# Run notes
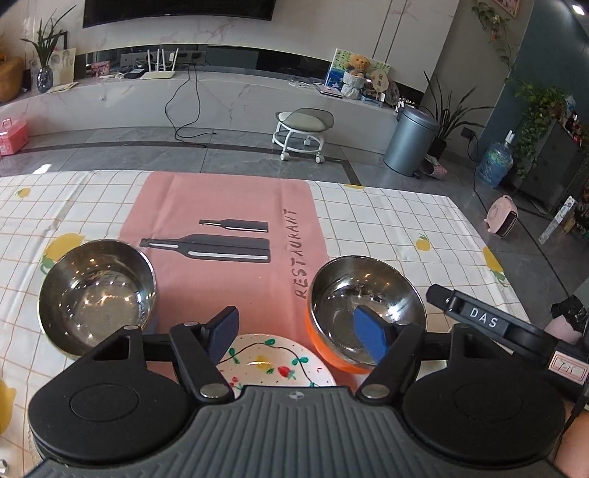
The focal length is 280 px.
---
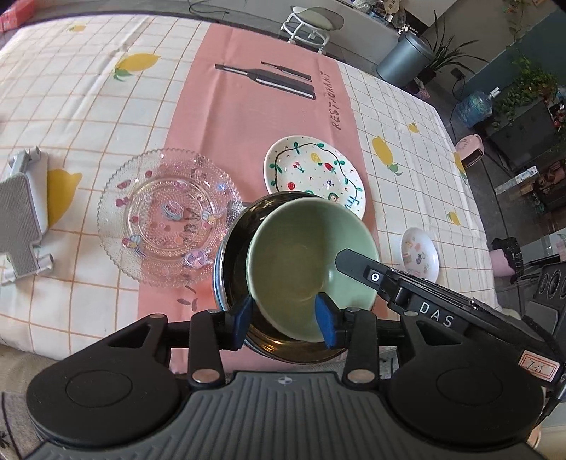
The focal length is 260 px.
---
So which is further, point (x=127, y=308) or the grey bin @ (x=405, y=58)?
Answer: grey bin @ (x=405, y=58)
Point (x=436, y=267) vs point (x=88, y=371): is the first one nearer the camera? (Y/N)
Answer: N.
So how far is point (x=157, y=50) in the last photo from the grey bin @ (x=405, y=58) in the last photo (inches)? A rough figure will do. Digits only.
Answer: 62
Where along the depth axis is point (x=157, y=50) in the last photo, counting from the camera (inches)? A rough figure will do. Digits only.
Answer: 12
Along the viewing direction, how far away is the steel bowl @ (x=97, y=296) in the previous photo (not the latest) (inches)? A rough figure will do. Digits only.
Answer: 8
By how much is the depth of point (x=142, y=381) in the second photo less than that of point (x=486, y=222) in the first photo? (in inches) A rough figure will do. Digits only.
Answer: 55
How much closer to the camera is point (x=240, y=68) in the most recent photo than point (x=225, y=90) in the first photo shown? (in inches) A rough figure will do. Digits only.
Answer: 37
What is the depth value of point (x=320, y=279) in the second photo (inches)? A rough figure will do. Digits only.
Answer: 8
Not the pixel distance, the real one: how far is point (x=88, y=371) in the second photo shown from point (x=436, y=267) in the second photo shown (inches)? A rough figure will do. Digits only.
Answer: 17
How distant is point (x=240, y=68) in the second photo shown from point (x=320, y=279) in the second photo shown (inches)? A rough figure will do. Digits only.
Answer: 14
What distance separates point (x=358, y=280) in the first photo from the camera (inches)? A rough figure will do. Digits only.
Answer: 11
